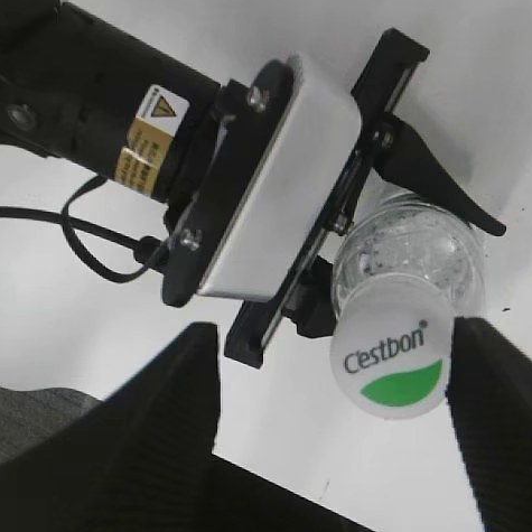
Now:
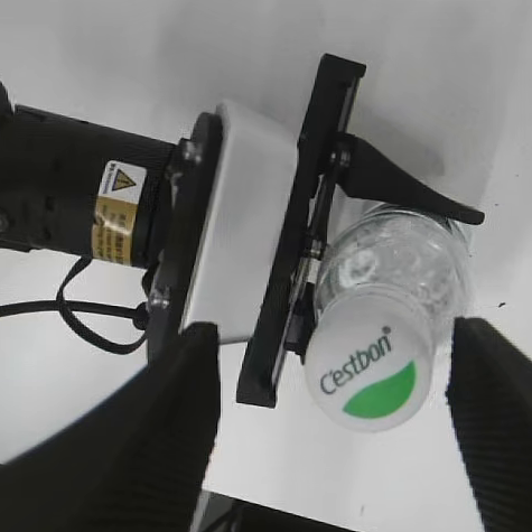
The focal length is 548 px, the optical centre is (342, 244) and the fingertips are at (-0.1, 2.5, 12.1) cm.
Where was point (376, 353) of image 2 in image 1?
[407, 344]
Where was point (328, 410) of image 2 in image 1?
[345, 388]
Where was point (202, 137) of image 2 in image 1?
[270, 85]
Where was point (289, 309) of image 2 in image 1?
[294, 277]
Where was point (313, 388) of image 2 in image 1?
[335, 364]
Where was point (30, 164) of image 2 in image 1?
[74, 69]
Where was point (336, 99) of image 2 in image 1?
[391, 77]
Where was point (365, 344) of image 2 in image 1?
[398, 333]
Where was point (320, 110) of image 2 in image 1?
[372, 85]
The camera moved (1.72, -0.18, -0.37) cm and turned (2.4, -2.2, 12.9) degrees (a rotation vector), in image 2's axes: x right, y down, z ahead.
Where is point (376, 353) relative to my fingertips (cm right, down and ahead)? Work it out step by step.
Match in image 1: (407, 344)
Lens distortion: small
Corrected for the turn = (407, 344) rotated by (-2.4, 2.2, -12.9) degrees = (453, 349)
Shift in x = 453 - 376 = 77 px
Pixels from centre = 453 - 342 = 111 px
Depth = (focal length * move right - pixels from centre * move ahead) / shift = (548 * 1.72 - 111 * (-0.37)) / 77 = (942.56 - (-41.07)) / 77 = 983.63 / 77 = 12.8 cm
Right of the camera = (x - centre x) * depth / focal length = (376 - 342) * 12.8 / 548 = 0.8 cm
Down from the camera = (y - centre y) * depth / focal length = (353 - 244) * 12.8 / 548 = 2.5 cm
Offset = (right, down, depth) - fingertips = (0.8, 2.5, 12.8) - (-0.1, 2.5, 12.1) = (0.9, 0.0, 0.7) cm
If I closed now, would that point be between the fingertips? maybe
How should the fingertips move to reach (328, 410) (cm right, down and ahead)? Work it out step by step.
Match in image 1: (345, 388)
Lens distortion: small
Corrected for the turn = (345, 388) rotated by (-2.4, 2.2, -12.9) degrees = (401, 406)
Shift in x = 401 - 328 = 73 px
Pixels from centre = 401 - 342 = 59 px
Depth = (focal length * move right - pixels from centre * move ahead) / shift = (548 * 1.72 - 59 * (-0.37)) / 73 = (942.56 - (-21.83)) / 73 = 964.39 / 73 = 13.2 cm
Right of the camera = (x - centre x) * depth / focal length = (328 - 342) * 13.2 / 548 = -0.3 cm
Down from the camera = (y - centre y) * depth / focal length = (410 - 244) * 13.2 / 548 = 4.0 cm
Offset = (right, down, depth) - fingertips = (-0.3, 4.0, 13.2) - (-0.1, 2.5, 12.1) = (-0.2, 1.5, 1.1) cm
If I closed now, would that point be between the fingertips? maybe
